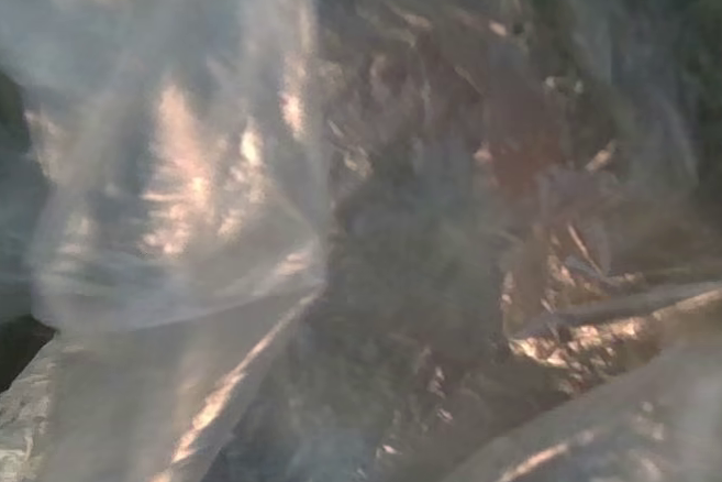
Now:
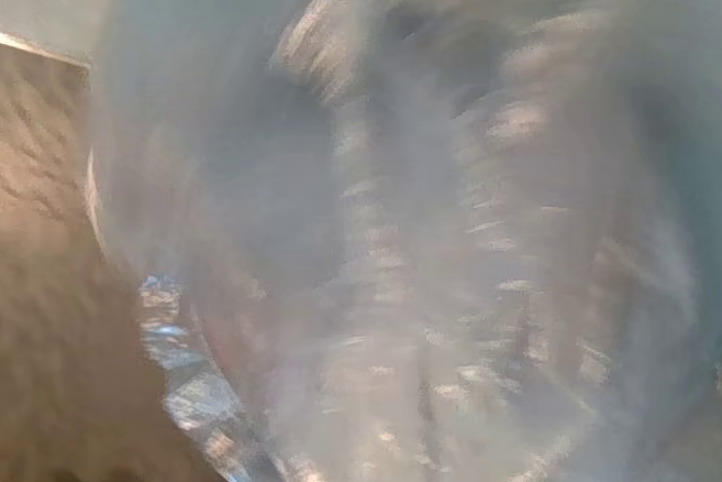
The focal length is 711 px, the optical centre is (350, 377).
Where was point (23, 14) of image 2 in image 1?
out of view
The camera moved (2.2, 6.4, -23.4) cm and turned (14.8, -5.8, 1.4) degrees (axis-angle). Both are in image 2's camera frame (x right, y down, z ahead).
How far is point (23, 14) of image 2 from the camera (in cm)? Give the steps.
Same point in image 1: out of view, so can't triangulate
Depth ≈ 59.2 cm
